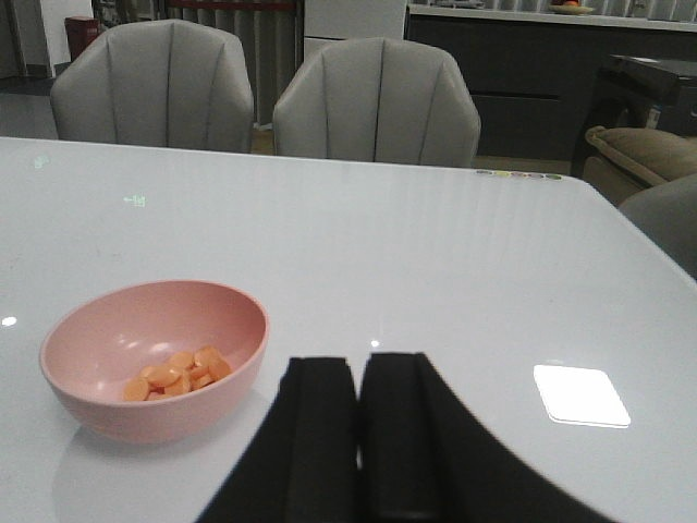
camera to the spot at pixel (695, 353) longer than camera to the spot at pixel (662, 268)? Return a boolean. false
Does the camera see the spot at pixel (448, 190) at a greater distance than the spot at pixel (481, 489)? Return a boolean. true
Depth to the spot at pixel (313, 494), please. about 2.9 inches
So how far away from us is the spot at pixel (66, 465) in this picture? about 12.4 inches
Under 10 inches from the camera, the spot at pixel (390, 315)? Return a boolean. false
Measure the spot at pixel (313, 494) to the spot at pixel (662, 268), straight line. about 25.0 inches
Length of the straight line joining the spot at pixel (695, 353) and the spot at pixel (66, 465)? about 18.9 inches
